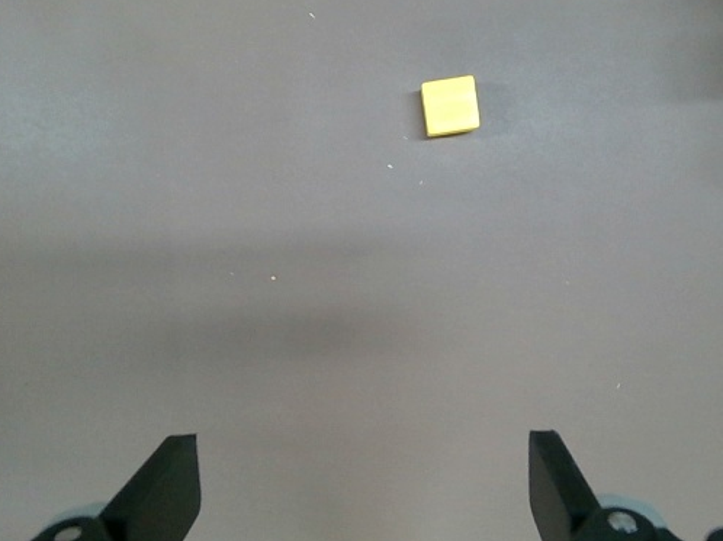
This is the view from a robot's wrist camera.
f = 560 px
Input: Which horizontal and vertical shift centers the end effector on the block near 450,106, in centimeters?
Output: right 6.1 cm; up 14.2 cm
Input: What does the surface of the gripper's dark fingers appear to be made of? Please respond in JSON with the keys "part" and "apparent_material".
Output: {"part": "gripper fingers", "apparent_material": "black plastic or coated metal"}
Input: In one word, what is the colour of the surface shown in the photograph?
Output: Grey
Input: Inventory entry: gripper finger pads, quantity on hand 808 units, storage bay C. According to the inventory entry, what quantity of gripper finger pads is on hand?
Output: The quantity of gripper finger pads on hand is 808 units.
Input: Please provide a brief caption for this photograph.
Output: Yellow block before a robotic gripper
